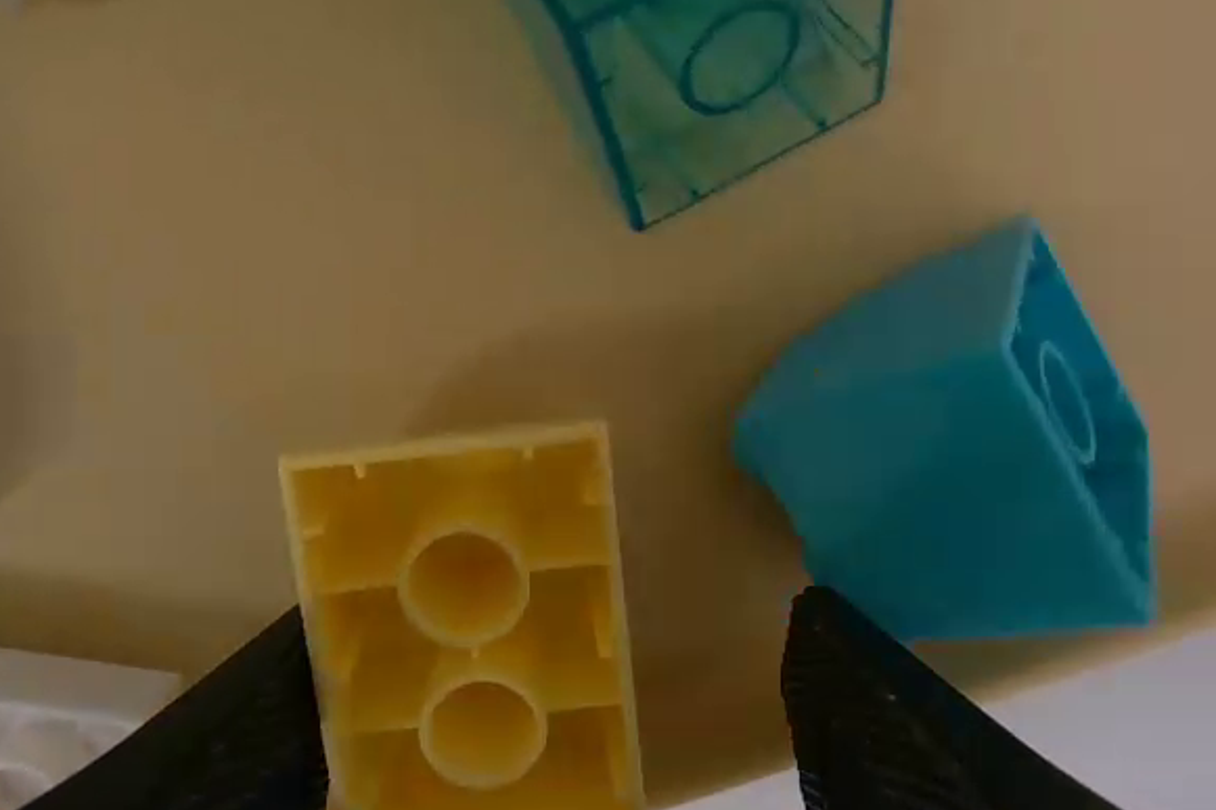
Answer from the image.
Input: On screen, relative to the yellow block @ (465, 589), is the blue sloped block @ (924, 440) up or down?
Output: up
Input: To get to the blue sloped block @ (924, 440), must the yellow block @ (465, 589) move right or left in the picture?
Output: right
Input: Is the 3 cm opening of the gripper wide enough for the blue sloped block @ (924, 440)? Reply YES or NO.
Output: NO
